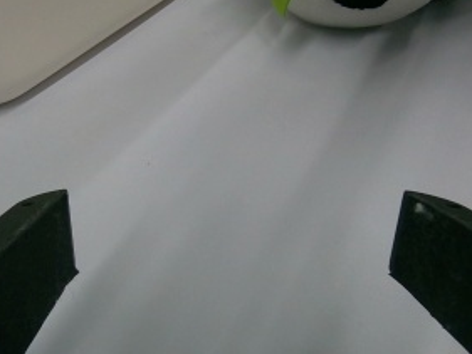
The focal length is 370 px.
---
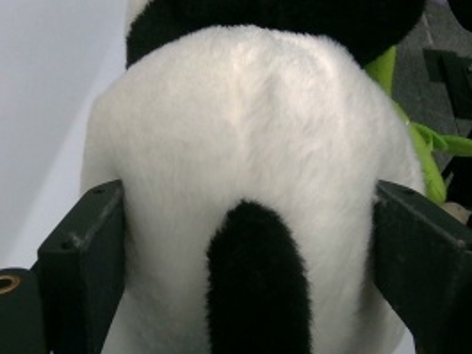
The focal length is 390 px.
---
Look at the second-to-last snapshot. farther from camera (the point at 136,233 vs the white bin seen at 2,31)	the white bin seen at 2,31
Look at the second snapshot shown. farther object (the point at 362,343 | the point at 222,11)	the point at 222,11
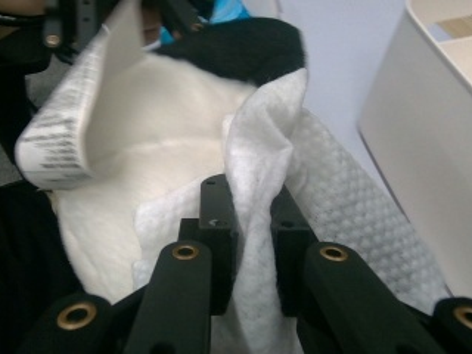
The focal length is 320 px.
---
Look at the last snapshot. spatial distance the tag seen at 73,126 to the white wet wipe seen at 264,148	7.3 cm
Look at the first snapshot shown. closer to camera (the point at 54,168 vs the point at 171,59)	the point at 54,168
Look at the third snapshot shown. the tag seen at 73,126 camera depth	11.7 cm
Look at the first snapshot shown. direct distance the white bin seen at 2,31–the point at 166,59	10.9 cm
